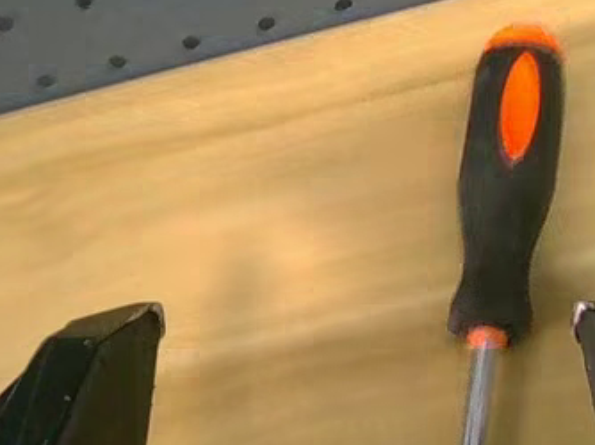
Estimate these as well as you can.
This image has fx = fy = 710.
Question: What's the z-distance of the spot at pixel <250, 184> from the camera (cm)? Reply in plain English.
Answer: The camera is separated from the spot at pixel <250, 184> by 20.5 cm.

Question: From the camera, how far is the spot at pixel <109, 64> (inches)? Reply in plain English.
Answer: The distance from the camera to the spot at pixel <109, 64> is 8.5 in.

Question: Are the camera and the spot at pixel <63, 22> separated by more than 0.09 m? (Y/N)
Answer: Y

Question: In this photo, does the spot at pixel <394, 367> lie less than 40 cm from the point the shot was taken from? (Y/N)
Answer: Y

